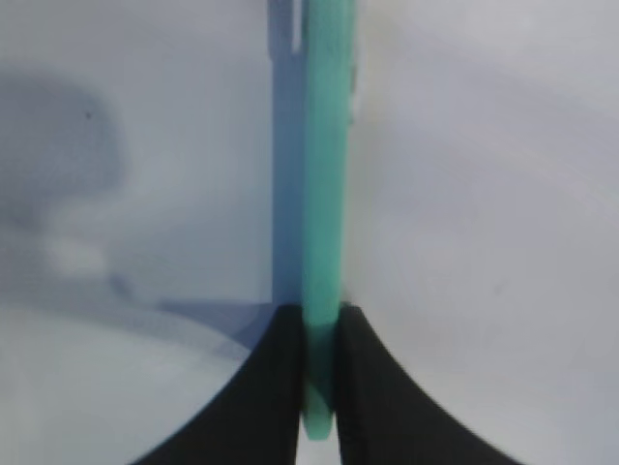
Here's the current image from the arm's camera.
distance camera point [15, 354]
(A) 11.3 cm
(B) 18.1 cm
A
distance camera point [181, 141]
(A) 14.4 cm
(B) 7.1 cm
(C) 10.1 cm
C
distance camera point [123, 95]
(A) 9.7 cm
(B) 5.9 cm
A
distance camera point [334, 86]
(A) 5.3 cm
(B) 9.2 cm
B
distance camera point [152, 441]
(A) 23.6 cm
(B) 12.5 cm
B
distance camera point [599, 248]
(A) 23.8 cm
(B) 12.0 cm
B
